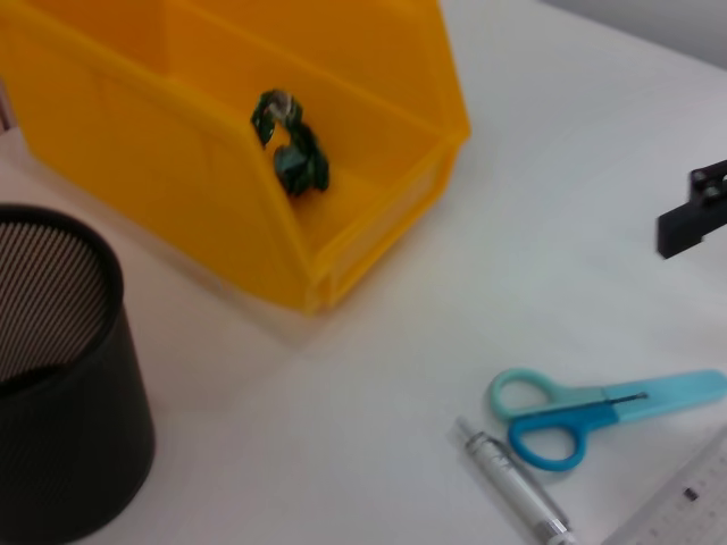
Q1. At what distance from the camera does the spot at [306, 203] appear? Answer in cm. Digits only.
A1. 40

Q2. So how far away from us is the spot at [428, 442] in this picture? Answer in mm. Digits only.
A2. 308

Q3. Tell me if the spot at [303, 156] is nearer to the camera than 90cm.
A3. yes

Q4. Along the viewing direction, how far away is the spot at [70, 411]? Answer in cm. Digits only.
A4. 21

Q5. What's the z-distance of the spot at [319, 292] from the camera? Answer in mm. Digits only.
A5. 301

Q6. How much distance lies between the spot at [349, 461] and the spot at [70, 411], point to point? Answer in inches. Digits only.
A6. 5

